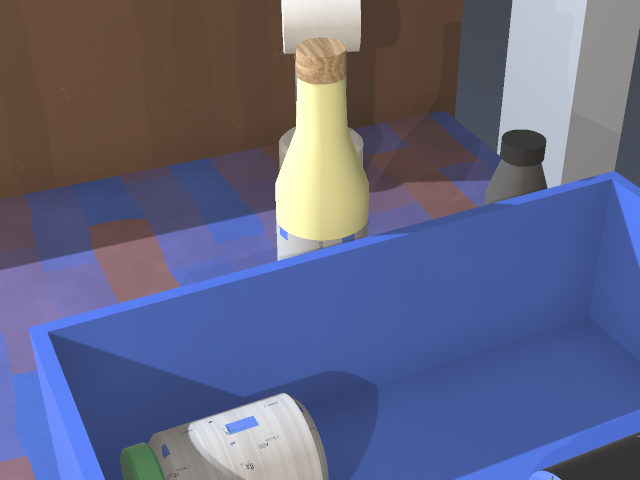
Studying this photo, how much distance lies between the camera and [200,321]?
58.4 centimetres

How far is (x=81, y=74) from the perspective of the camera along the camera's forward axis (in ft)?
2.84

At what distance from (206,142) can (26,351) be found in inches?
12.11

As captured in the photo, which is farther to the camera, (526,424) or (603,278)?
(603,278)

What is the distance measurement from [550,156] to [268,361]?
1.35 m

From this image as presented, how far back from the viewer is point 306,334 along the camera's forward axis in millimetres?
626

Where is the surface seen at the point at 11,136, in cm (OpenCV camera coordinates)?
(-26.9, -9.0, 87.0)

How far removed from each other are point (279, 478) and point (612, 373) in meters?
0.27

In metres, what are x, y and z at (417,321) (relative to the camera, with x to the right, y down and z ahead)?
(0.065, 0.054, 0.664)

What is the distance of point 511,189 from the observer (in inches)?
26.81

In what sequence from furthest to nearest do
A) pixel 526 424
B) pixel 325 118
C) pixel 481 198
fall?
pixel 481 198
pixel 526 424
pixel 325 118

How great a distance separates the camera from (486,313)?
69.0cm

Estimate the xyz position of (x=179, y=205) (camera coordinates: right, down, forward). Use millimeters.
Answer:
(-125, -31, 884)

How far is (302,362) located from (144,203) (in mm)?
310

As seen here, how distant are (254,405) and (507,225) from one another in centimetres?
21.0

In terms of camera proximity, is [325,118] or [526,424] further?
[526,424]

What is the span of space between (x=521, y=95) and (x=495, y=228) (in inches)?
52.11

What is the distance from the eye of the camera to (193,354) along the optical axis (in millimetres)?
594

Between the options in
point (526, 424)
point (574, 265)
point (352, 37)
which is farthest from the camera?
point (352, 37)

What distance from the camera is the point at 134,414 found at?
0.60m

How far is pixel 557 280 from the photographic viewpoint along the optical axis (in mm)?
705

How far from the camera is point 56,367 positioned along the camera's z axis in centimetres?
51.7

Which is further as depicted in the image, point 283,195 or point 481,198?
point 481,198
